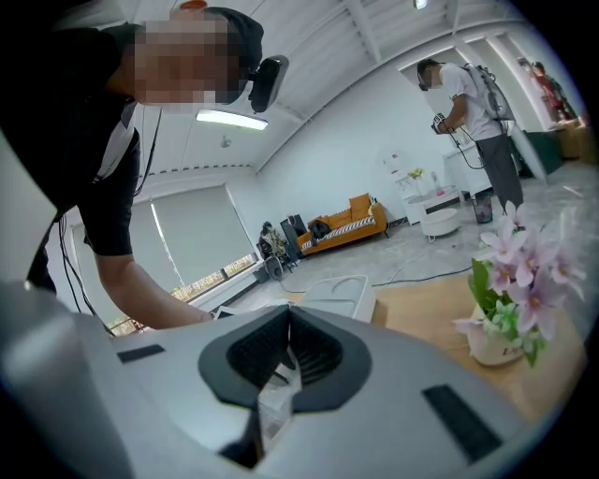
Operator: What is the depth value of pixel (331, 253)?
[a] 16.7 ft [b] 9.3 ft
Robot: [b] 9.3 ft
Operator: Which is further into the scene, pixel (193, 164) or pixel (380, 147)?
[a] pixel (380, 147) [b] pixel (193, 164)
Robot: [b] pixel (193, 164)
Operator: From the camera's point of view, how much farther is pixel (251, 278) than pixel (422, 263)?
[a] 14.5 ft [b] 7.2 ft
Robot: [b] 7.2 ft
Operator: how about pixel (208, 242), is it farther than 4 ft from the camera
[a] Yes [b] No
Robot: [a] Yes
Operator: So how far away from us is pixel (246, 134) in this picture?
[a] 2.9 ft [b] 5.9 ft [c] 8.3 ft [d] 4.1 ft
Robot: [c] 8.3 ft
